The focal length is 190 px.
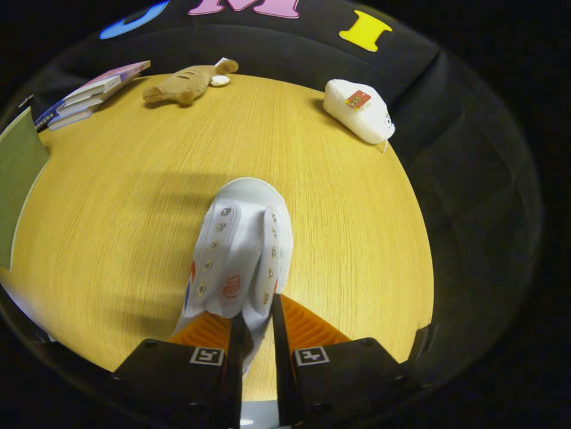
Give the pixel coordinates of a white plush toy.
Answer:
(357, 113)

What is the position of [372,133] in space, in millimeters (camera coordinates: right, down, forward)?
(183, -190, 344)

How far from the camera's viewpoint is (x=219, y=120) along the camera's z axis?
29.0cm

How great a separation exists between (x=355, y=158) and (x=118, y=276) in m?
0.414

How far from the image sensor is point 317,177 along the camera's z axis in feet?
0.923

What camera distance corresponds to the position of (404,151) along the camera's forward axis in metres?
0.688

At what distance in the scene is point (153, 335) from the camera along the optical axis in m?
0.126

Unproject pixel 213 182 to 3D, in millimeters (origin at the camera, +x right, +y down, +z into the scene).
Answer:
(-89, -47, 229)

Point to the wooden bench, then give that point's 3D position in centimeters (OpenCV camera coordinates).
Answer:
(126, 208), at (-19.1, -1.0, 17.9)

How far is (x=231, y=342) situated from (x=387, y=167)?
0.414 m

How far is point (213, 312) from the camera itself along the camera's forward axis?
104 millimetres

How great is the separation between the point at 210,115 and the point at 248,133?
9.3cm

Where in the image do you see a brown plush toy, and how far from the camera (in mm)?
(189, 83), 262 mm

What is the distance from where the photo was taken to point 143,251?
0.165 m

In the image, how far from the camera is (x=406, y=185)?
0.352 m

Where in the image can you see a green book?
(7,191)

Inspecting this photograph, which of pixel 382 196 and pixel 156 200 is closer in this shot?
pixel 156 200

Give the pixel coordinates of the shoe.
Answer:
(241, 249)

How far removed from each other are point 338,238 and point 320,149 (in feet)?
0.587

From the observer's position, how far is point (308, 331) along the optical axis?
8.9 centimetres

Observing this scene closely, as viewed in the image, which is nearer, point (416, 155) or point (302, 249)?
point (302, 249)

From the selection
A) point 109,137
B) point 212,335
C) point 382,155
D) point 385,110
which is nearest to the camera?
point 212,335
